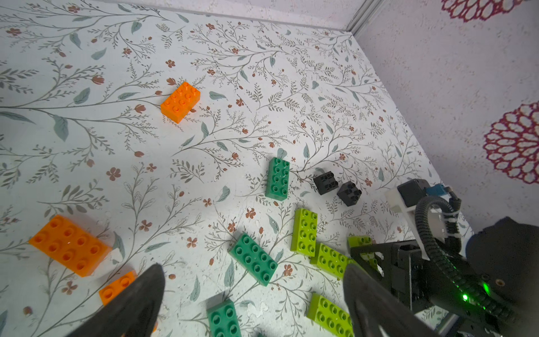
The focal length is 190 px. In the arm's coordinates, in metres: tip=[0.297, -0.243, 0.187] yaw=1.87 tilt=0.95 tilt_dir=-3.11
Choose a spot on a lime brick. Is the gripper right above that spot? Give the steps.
Lime brick: at (306, 219)
Where the gripper would land: (209, 264)
Error right in the picture ≈ 0.143 m
Error up in the picture ≈ 0.060 m
Picture right, in the arm's axes = (cos(yaw), sin(yaw)) = (cos(1.87), sin(1.87)) = (-0.295, 0.956)
Picture up, in the arm's axes = (-sin(yaw), cos(yaw)) = (-0.956, -0.295)
Move = error right · picture right + error up · picture up = 0.143 · (-0.295, 0.956) + 0.060 · (-0.956, -0.295) = (-0.100, 0.119) m
Target = tip + move = (0.297, -0.243) + (-0.100, 0.119) = (0.197, -0.124) m
Length of the move = √((-0.100)² + 0.119²) = 0.155 m
Lined up (within 0.02 m)? 0.155 ≥ 0.02, so no
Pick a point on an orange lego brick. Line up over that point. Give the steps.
Orange lego brick: at (62, 240)
Where the gripper would land: (209, 264)
Error right in the picture ≈ -0.158 m
Error up in the picture ≈ 0.024 m
Picture right, in the arm's axes = (cos(yaw), sin(yaw)) = (cos(1.87), sin(1.87)) = (-0.295, 0.956)
Picture up, in the arm's axes = (-sin(yaw), cos(yaw)) = (-0.956, -0.295)
Move = error right · picture right + error up · picture up = -0.158 · (-0.295, 0.956) + 0.024 · (-0.956, -0.295) = (0.024, -0.158) m
Target = tip + move = (0.297, -0.243) + (0.024, -0.158) = (0.321, -0.401) m
Length of the move = √(0.024² + (-0.158)²) = 0.160 m
Lined up to begin with (within 0.02 m)? 0.160 ≥ 0.02, so no
